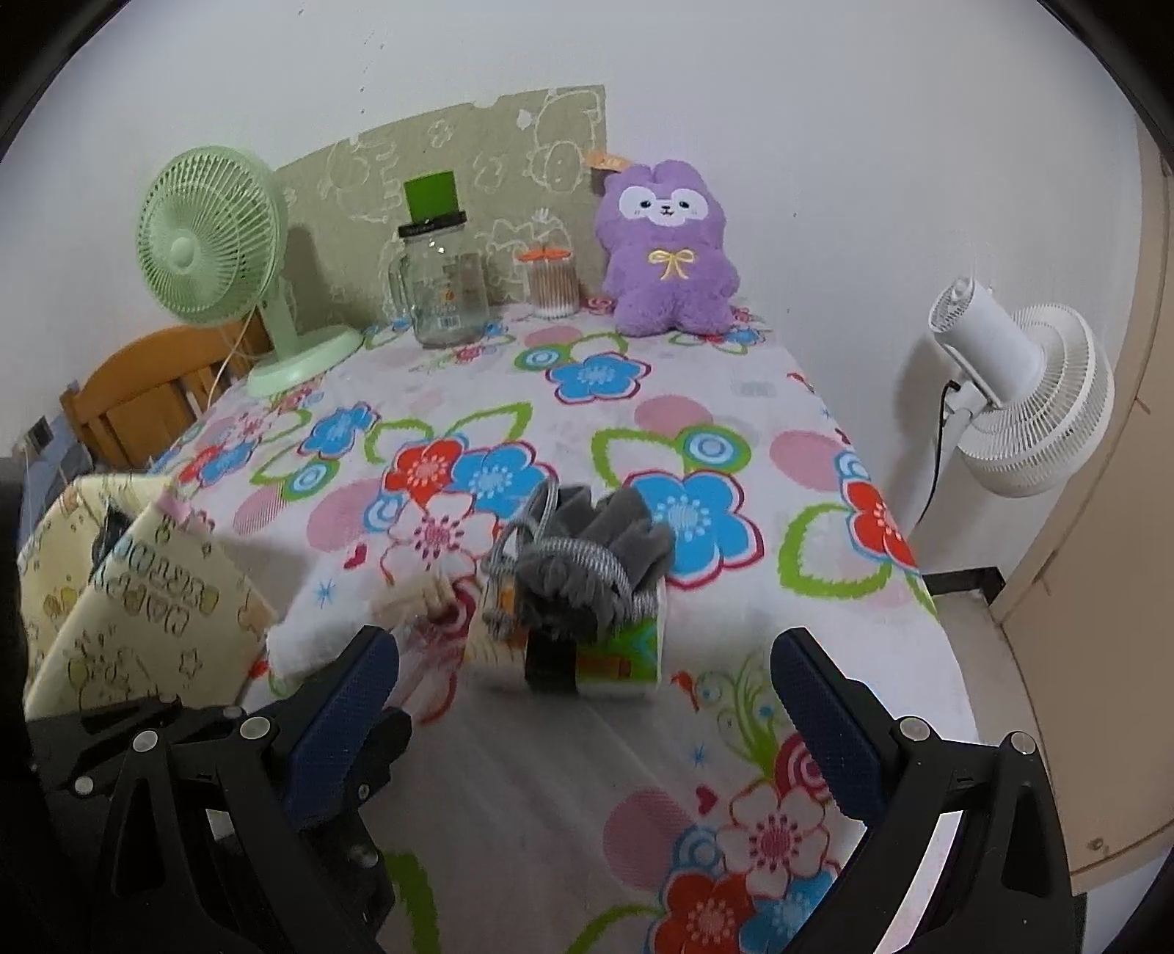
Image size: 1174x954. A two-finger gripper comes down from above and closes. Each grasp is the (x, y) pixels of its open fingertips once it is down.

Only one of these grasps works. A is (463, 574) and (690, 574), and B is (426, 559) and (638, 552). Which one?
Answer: A

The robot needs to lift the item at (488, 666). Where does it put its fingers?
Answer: [[456, 585], [694, 592]]

